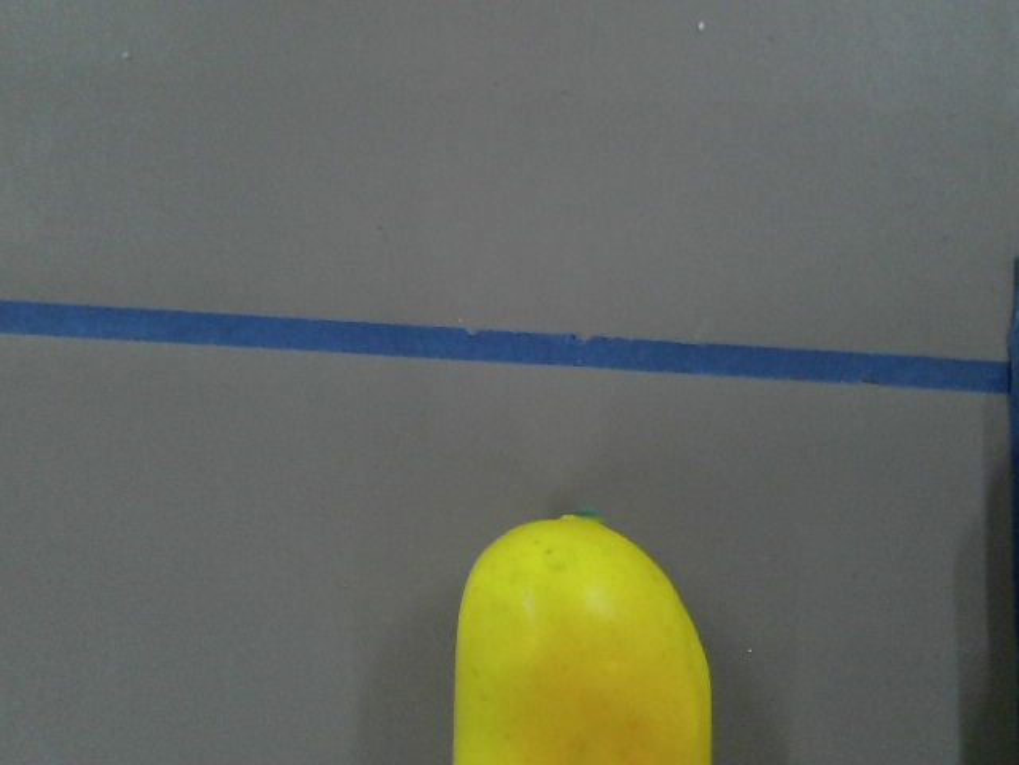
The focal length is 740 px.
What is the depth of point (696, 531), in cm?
21.1
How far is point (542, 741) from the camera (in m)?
0.154
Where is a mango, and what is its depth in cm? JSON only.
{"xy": [581, 665], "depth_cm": 15.5}
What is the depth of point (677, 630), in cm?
16.6
